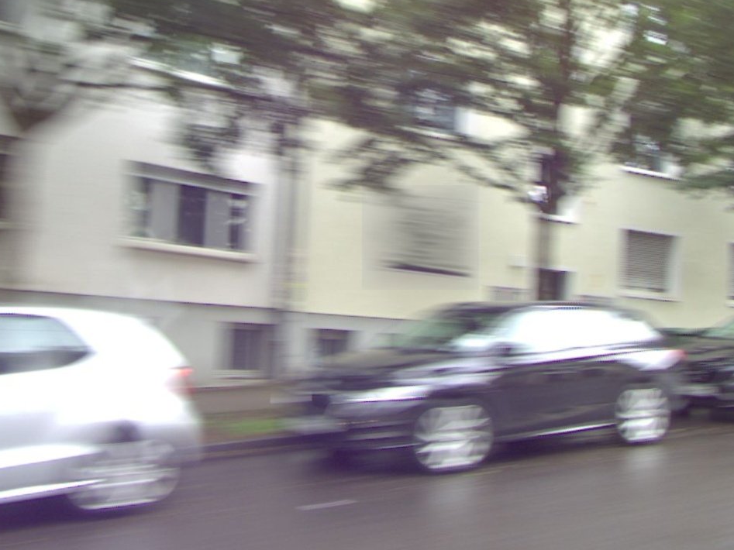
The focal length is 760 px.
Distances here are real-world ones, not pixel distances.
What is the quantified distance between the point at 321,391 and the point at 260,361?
7.64m

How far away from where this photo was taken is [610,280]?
18.5 meters

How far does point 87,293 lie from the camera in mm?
11668

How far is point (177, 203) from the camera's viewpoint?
13200mm

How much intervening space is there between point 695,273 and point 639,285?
5.48ft

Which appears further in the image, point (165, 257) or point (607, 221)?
point (607, 221)

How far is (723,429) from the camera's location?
943 cm

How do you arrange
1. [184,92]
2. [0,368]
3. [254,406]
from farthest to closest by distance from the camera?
1. [254,406]
2. [184,92]
3. [0,368]

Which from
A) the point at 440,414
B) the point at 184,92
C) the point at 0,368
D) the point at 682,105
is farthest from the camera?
the point at 682,105

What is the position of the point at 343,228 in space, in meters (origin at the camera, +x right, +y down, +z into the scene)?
(-0.49, -0.87, 14.88)

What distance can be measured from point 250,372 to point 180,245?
2.64 metres

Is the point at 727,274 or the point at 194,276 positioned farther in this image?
the point at 727,274

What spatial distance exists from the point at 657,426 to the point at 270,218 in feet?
24.8

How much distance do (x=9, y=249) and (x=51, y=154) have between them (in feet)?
14.8

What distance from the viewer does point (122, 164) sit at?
39.5 ft

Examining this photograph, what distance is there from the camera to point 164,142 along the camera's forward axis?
12626 mm

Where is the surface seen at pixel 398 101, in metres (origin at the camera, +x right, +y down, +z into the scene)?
(0.38, -2.18, 10.15)

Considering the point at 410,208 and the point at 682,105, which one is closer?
the point at 682,105

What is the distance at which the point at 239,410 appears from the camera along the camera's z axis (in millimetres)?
9719

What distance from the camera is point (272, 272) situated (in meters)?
14.1

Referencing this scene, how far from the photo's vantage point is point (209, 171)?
35.2 feet

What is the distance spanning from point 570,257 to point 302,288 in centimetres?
678

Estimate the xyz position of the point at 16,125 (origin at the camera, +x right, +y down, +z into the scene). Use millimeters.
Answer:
(-3465, -1423, 7169)
